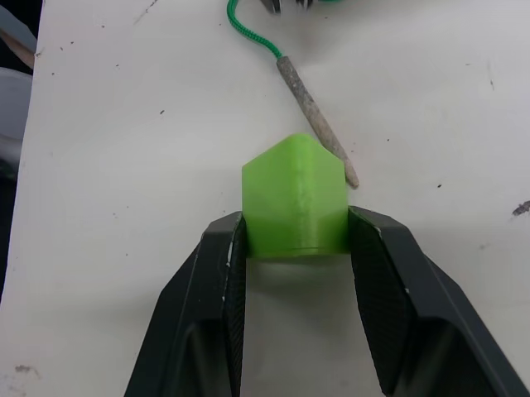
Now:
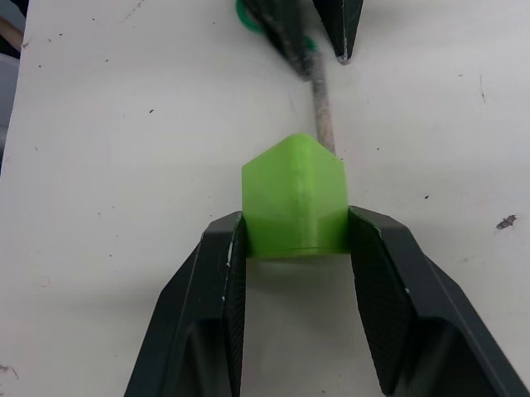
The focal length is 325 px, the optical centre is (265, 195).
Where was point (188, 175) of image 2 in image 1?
[198, 173]
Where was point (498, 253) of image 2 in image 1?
[515, 240]
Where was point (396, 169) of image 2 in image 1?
[406, 160]
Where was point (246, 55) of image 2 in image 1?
[251, 54]
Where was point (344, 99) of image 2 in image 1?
[350, 93]
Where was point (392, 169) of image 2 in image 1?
[402, 160]
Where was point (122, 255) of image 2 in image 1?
[136, 253]
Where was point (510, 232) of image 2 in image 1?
[527, 219]
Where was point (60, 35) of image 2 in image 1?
[72, 43]
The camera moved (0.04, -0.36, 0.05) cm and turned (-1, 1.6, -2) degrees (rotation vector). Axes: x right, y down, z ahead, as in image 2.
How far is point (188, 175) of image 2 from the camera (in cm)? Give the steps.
Same point in image 1: (198, 173)
Lens distortion: small
Without the rotation = (198, 173) rotated by (1, -1.6, 2) degrees = (189, 165)
Shift in y = 165 − 175 = -10 px
Pixels from centre = 165 − 195 = -30 px
Depth = (focal length × move down − pixels from centre × move ahead) / shift = (325 × (-0.36) − (-30) × 0.05) / (-10) = (-117 − (-1.5)) / (-10) = -115.5 / (-10) = 11.6 cm
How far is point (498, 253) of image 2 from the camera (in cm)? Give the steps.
Same point in image 1: (515, 240)
Lens distortion: small
Without the rotation = (515, 240) rotated by (1, -1.6, 2) degrees = (499, 242)
Shift in y = 242 − 253 = -11 px
Pixels from centre = 242 − 195 = 47 px
Depth = (focal length × move down − pixels from centre × move ahead) / shift = (325 × (-0.36) − 47 × 0.05) / (-11) = (-117 − 2.35) / (-11) = -119.35 / (-11) = 10.8 cm
